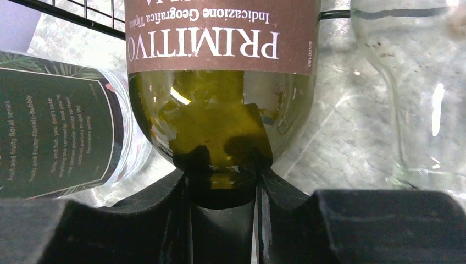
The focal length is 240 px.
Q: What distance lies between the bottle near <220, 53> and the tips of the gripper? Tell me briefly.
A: The Euclidean distance from the gripper fingertips to the bottle near <220, 53> is 3.3 inches.
